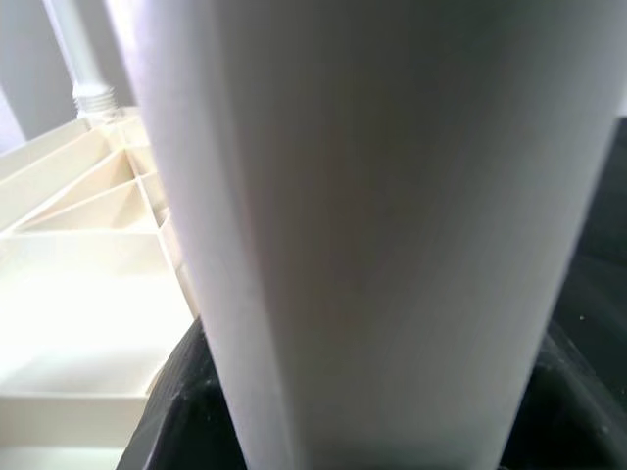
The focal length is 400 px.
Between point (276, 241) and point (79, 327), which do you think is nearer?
point (276, 241)

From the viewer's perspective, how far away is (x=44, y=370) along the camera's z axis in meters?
0.19

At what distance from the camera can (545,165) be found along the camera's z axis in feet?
0.14

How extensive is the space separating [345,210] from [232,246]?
1.5cm

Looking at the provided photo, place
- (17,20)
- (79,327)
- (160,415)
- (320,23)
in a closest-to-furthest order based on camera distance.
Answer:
(320,23) < (160,415) < (79,327) < (17,20)

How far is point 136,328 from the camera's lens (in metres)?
0.22

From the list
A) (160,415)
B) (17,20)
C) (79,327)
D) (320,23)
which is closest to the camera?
(320,23)

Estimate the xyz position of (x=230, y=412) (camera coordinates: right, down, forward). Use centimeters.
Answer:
(-1.3, 2.8, 6.1)

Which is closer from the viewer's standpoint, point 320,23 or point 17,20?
point 320,23

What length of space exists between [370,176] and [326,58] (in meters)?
0.01

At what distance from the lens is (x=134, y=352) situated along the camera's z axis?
0.20 metres

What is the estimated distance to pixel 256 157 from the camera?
0.04m

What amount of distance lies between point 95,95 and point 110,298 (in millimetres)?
273

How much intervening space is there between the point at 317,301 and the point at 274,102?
2.4 centimetres

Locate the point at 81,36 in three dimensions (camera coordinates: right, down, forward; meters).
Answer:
(-0.230, -0.192, 0.390)

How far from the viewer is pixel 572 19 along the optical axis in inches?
1.44

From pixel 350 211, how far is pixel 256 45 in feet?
0.06

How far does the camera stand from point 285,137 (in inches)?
1.59

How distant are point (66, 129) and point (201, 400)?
46.6 cm

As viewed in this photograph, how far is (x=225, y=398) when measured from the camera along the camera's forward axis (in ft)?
0.20

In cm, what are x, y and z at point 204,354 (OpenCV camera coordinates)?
(-1.8, 2.0, 6.4)

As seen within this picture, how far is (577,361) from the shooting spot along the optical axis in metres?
0.06

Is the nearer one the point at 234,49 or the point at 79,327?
the point at 234,49
